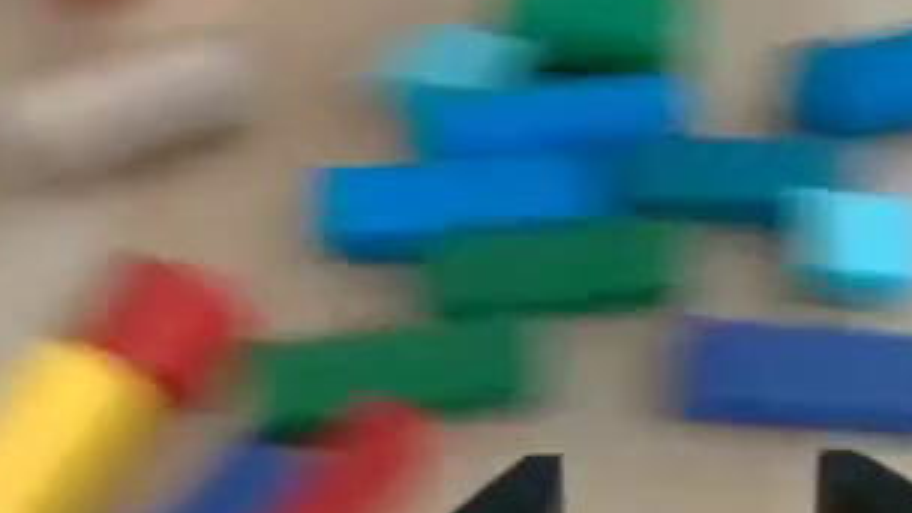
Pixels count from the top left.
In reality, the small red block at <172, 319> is 34 millimetres wide.
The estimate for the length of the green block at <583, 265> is 66 millimetres.
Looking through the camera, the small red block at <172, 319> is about 237 millimetres away.
